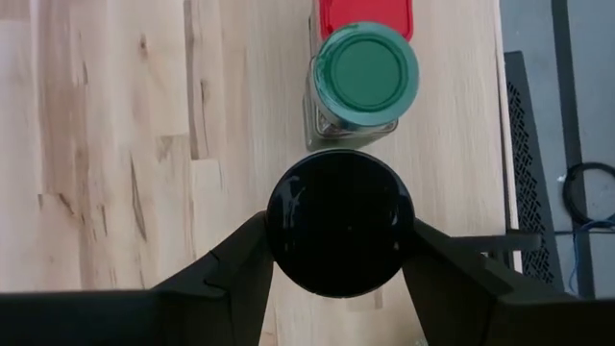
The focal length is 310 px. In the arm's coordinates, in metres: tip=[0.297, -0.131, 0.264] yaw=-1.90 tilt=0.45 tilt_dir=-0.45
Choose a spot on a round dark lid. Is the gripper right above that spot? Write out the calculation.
Round dark lid: at (339, 223)
Where the gripper would land: (338, 229)
Gap right in the picture ≈ -0.002 m
Gap up in the picture ≈ 0.003 m
Picture right, in the arm's axes = (cos(yaw), sin(yaw)) = (cos(-1.90), sin(-1.90)) = (-0.323, -0.946)
Picture up, in the arm's axes = (-sin(yaw), cos(yaw)) = (0.946, -0.323)
Move = gap right × picture right + gap up × picture up = -0.002 × (-0.323, -0.946) + 0.003 × (0.946, -0.323) = (0.003, 0.001) m
Target = tip + move = (0.297, -0.131) + (0.003, 0.001) = (0.300, -0.130) m
Distance to move = √(0.003² + 0.001²) = 0.003 m
Lined up (within 0.02 m)? 0.003 < 0.02, so yes
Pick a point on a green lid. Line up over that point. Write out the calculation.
Green lid: at (366, 71)
Where the gripper would land: (338, 229)
Gap right in the picture ≈ 0.014 m
Gap up in the picture ≈ 0.064 m
Picture right, in the arm's axes = (cos(yaw), sin(yaw)) = (cos(-1.90), sin(-1.90)) = (-0.323, -0.946)
Picture up, in the arm's axes = (-sin(yaw), cos(yaw)) = (0.946, -0.323)
Move = gap right × picture right + gap up × picture up = 0.014 × (-0.323, -0.946) + 0.064 × (0.946, -0.323) = (0.056, -0.034) m
Target = tip + move = (0.297, -0.131) + (0.056, -0.034) = (0.353, -0.165) m
Distance to move = √(0.056² + (-0.034)²) = 0.066 m
Lined up before moving (within 0.02 m)? 0.066 ≥ 0.02, so no
